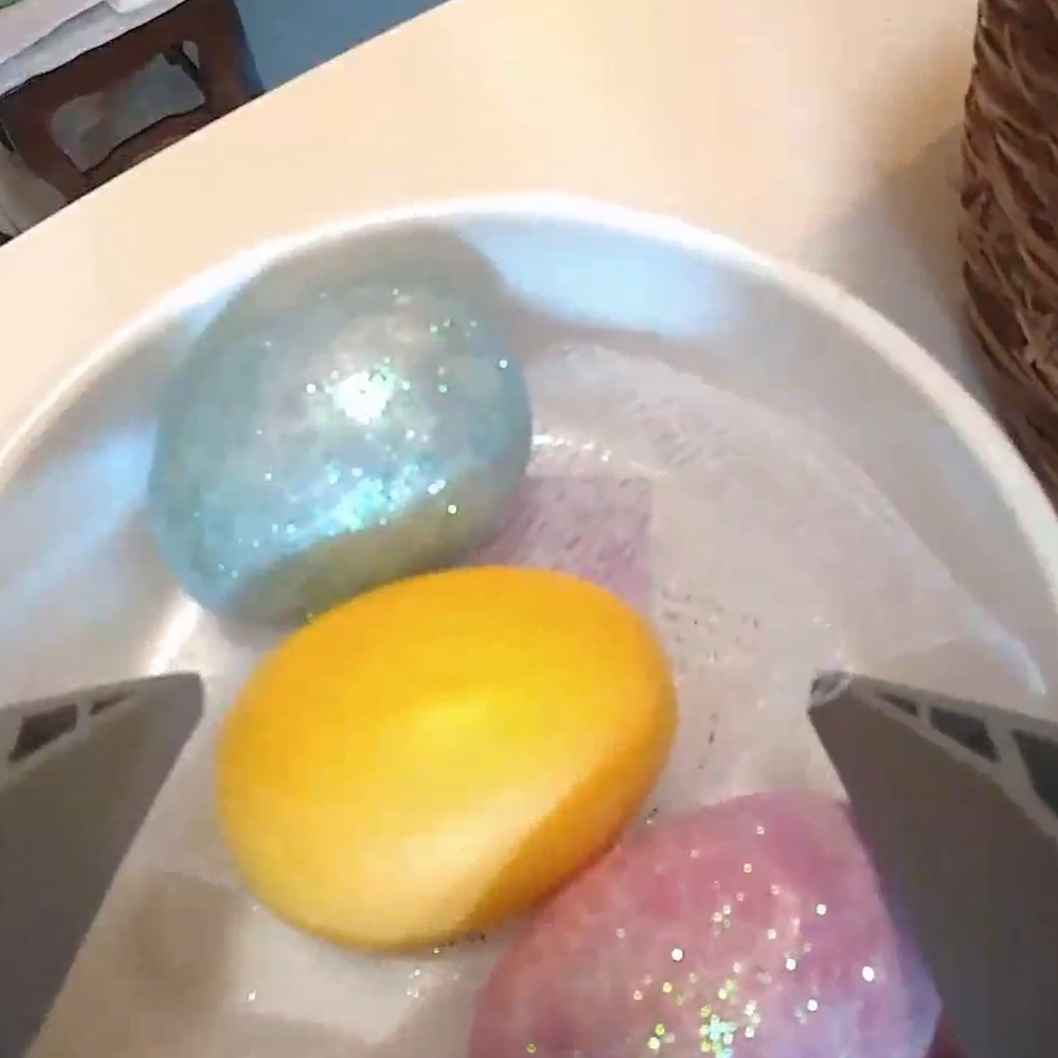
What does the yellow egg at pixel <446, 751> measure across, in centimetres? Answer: 3.7
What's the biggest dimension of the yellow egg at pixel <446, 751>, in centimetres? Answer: 5.1
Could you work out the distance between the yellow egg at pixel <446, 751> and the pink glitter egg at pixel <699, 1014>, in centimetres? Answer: 3.4
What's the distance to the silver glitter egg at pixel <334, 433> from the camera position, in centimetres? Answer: 12.8
